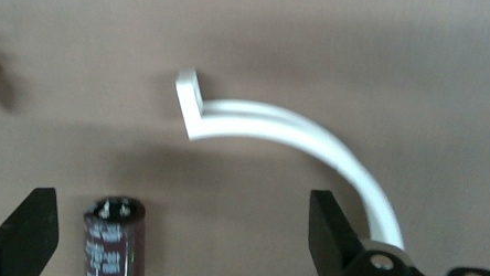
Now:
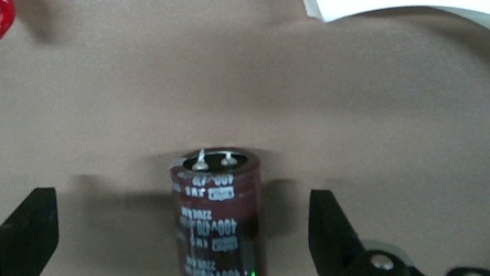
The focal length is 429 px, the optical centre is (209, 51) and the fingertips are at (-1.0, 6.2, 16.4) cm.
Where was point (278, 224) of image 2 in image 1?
[157, 252]
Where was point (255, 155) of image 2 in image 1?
[144, 207]
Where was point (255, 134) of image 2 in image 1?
[147, 190]
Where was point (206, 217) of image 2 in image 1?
[101, 250]
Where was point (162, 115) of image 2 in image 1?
[87, 170]
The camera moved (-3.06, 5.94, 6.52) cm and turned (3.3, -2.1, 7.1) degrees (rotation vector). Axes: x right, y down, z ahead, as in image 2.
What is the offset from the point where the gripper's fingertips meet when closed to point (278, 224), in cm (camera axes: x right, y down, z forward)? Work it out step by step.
In image 1: (157, 252)
Lens distortion: small
Without the rotation = (157, 252) rotated by (-3.3, 2.1, -7.1) degrees = (199, 286)
Disparity in x = 199 - 278 = -79 px
Pixels from centre = 199 - 209 = -10 px
Depth = (focal length * move right - pixels from centre * move ahead) / disparity = (429 * (-3.06) - (-10) * 6.52) / (-79) = (-1312.74 - (-65.2)) / (-79) = -1247.54 / (-79) = 15.8 cm
Right of the camera = (x - centre x) * depth / focal length = (278 - 209) * 15.8 / 429 = 2.5 cm
Down from the camera = (y - centre y) * depth / focal length = (224 - 51) * 15.8 / 429 = 6.4 cm
Offset = (right, down, depth) - fingertips = (2.5, 6.4, 15.8) - (-1.0, 6.2, 16.4) = (3.5, 0.2, -0.6) cm
Between the fingers? maybe
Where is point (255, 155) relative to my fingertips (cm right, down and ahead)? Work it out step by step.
In image 1: (144, 207)
Lens distortion: small
Without the rotation = (144, 207) rotated by (-3.3, 2.1, -7.1) degrees = (180, 241)
Disparity in y = 241 - 155 = 86 px
Pixels from centre = 241 - 51 = 190 px
Depth = (focal length * move down - pixels from centre * move ahead) / disparity = (429 * 5.94 - 190 * 6.52) / 86 = (2548.26 - 1238.8) / 86 = 1309.46 / 86 = 15.2 cm
Right of the camera = (x - centre x) * depth / focal length = (255 - 209) * 15.2 / 429 = 1.6 cm
Down from the camera = (y - centre y) * depth / focal length = (155 - 51) * 15.2 / 429 = 3.7 cm
Offset = (right, down, depth) - fingertips = (1.6, 3.7, 15.2) - (-1.0, 6.2, 16.4) = (2.6, -2.5, -1.2) cm
Between the fingers? no
